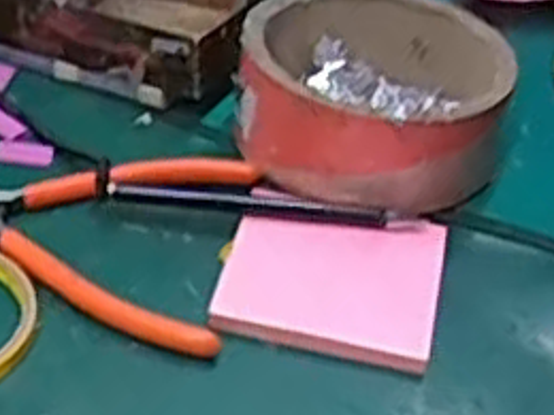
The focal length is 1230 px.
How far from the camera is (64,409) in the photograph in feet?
1.406

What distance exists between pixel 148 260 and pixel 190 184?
0.046 m

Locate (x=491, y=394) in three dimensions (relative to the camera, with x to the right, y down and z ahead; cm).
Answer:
(7.9, 6.9, 45.2)

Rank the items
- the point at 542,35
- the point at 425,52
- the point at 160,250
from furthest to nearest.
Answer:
the point at 542,35 → the point at 425,52 → the point at 160,250

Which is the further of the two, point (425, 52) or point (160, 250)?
point (425, 52)

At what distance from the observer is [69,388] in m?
0.437

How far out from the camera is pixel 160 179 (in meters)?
0.528

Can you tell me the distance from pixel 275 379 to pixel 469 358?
0.243 ft

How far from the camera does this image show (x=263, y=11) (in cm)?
55.6

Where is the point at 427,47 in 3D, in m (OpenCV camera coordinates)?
(0.072, -0.076, 0.588)

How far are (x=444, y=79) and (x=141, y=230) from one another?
6.77 inches

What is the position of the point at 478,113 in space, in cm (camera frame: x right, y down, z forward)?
(8.3, -3.9, 50.9)

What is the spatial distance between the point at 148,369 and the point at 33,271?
63mm

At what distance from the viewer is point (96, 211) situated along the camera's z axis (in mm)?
512

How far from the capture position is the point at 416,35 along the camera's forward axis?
1.930ft

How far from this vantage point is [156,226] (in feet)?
1.674

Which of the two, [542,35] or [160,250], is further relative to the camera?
[542,35]

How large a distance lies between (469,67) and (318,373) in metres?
0.189

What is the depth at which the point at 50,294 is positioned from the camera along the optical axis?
0.467 meters

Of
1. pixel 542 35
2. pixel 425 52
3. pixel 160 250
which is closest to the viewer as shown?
pixel 160 250

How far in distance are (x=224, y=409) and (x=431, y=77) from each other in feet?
0.738

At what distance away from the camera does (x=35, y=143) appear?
1.780ft
